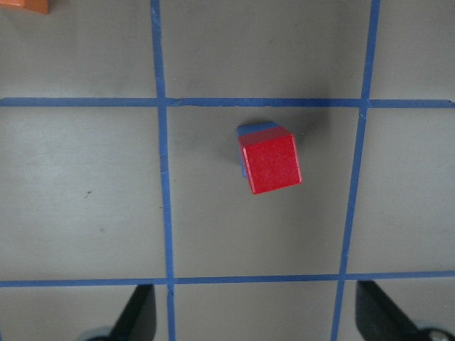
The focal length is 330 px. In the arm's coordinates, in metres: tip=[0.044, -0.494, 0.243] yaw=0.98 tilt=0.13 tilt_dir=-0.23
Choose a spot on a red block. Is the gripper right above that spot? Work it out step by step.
Red block: at (269, 150)
Going straight down, the gripper lands at: (228, 169)
Gap right in the image: about 0.033 m
Gap up in the image: about 0.040 m
Image right, in the arm's axes = (cos(yaw), sin(yaw)) = (cos(0.98), sin(0.98)) = (0.557, 0.830)
Image up, in the arm's axes = (-sin(yaw), cos(yaw)) = (-0.830, 0.557)
Move = gap right * image right + gap up * image up = 0.033 * (0.557, 0.830) + 0.040 * (-0.830, 0.557) = (-0.015, 0.050) m
New position = tip + move = (0.044, -0.494) + (-0.015, 0.050) = (0.029, -0.444) m
Distance to move = sqrt((-0.015)^2 + 0.050^2) = 0.052 m
Lined up (within 0.02 m)? 0.052 >= 0.02, so no
